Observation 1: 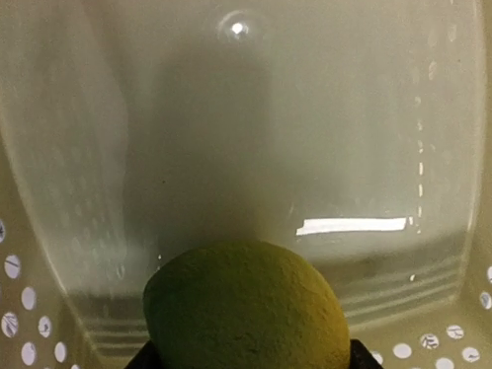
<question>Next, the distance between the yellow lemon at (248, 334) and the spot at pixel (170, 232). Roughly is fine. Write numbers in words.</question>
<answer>six centimetres</answer>
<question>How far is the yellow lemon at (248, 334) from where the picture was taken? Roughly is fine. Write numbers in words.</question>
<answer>seven centimetres</answer>
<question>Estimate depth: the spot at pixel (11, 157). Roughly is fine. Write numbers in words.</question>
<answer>eleven centimetres</answer>
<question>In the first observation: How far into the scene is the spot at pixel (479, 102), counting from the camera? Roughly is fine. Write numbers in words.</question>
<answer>eleven centimetres</answer>
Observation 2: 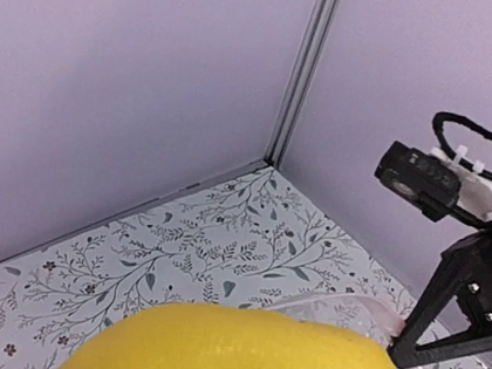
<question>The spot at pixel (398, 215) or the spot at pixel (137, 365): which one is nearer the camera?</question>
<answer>the spot at pixel (137, 365)</answer>
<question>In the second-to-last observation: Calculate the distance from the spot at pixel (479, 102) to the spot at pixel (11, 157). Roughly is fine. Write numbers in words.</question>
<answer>nineteen centimetres</answer>
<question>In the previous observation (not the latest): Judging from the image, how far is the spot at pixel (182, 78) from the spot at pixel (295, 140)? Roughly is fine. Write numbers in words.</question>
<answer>four centimetres</answer>
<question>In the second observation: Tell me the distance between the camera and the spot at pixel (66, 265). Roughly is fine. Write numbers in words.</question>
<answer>fifty-five centimetres</answer>
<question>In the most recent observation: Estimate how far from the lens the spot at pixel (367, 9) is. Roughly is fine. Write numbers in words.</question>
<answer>sixty-four centimetres</answer>
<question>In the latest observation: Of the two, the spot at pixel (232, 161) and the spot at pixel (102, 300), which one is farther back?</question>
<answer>the spot at pixel (232, 161)</answer>
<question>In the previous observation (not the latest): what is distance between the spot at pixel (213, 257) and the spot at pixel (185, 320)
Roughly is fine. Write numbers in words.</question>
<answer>two centimetres</answer>
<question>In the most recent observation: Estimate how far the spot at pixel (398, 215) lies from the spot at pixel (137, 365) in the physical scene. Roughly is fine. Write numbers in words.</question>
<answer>seventy-two centimetres</answer>
